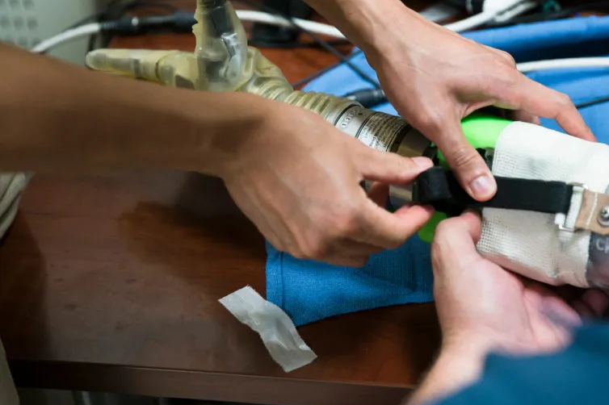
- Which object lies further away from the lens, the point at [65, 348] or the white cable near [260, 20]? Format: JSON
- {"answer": "white cable near [260, 20]"}
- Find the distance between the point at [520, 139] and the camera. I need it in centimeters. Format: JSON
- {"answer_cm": 73.6}
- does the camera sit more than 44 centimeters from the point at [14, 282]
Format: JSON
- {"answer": true}
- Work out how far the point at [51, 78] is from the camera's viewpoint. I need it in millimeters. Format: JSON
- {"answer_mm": 660}
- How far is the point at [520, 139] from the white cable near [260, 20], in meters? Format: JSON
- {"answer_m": 0.368}
